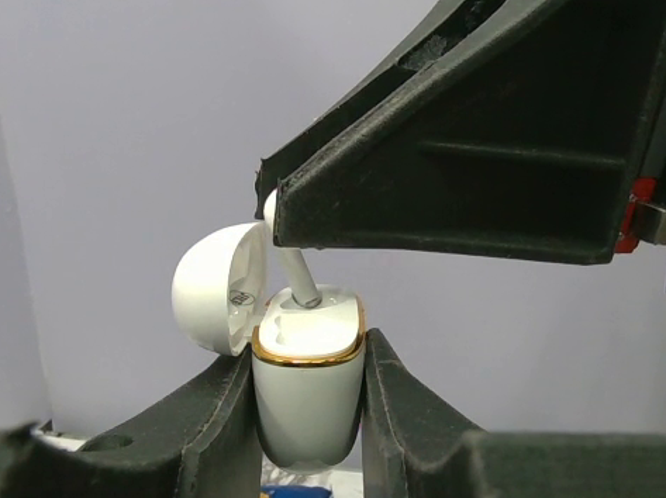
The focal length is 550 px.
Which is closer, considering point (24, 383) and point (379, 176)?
point (379, 176)

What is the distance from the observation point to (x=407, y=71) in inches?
5.36

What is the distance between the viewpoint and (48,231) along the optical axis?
78.5cm

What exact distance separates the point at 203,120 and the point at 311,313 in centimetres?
62.4

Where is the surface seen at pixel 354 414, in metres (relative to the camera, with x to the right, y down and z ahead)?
(0.004, 0.033, 0.108)

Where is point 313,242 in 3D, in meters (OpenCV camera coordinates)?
(-0.004, -0.001, 0.125)

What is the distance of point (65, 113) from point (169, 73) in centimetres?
16.1

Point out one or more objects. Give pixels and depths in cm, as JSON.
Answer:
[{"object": "white charging case", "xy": [306, 386], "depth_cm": 10.0}]

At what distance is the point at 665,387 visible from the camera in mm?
656

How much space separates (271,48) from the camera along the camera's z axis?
66.1 cm

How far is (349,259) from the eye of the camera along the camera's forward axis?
2.292ft

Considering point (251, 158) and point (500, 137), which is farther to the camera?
point (251, 158)

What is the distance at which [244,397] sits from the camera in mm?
106

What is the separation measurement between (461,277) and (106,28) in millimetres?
540

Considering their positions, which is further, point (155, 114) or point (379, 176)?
point (155, 114)

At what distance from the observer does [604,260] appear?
13.1cm

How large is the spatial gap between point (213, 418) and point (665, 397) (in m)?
0.730

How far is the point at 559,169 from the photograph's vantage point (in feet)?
0.423
